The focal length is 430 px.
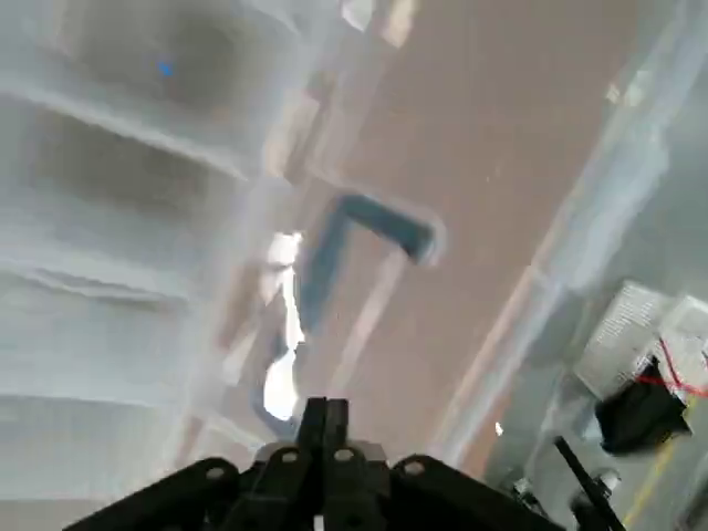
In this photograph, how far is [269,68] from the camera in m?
0.160

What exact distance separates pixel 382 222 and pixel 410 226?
2.2 centimetres

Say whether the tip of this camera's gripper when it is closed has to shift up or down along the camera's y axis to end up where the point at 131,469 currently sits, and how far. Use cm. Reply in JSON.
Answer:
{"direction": "down", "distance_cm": 4.5}

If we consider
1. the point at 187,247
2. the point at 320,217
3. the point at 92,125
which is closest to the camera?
the point at 92,125

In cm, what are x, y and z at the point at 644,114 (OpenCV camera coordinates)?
(22.0, -11.7, 32.3)

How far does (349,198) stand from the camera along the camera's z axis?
0.672 ft

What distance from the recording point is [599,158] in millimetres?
294

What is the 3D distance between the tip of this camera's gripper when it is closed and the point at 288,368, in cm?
7.4

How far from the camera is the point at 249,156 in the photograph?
0.560ft

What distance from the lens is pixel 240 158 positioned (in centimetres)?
17.0

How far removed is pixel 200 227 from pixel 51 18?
0.266 ft

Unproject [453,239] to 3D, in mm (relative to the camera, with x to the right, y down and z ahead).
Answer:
(60, -17, 264)

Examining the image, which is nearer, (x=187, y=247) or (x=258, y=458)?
(x=258, y=458)

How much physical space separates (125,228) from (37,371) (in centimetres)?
7.4

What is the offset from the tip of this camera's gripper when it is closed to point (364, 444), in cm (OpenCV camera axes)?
(1.1, -0.2, -2.9)

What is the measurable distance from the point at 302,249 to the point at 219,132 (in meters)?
0.064

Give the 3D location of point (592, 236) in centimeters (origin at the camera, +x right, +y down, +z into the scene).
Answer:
(21.6, -2.8, 38.8)

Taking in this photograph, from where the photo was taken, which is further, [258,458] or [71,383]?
[71,383]

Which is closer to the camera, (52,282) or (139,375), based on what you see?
(52,282)

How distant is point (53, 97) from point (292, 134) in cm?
8.2

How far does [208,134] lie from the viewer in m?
0.163

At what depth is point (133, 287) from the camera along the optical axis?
17.4 cm

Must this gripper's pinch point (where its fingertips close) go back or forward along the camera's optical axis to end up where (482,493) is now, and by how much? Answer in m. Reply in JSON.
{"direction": "back", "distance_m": 0.063}

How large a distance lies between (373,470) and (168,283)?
119mm

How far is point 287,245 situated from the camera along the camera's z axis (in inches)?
7.73

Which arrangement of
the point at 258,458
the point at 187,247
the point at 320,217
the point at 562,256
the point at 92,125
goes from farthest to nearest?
1. the point at 562,256
2. the point at 320,217
3. the point at 187,247
4. the point at 92,125
5. the point at 258,458

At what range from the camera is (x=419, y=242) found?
24.5 cm
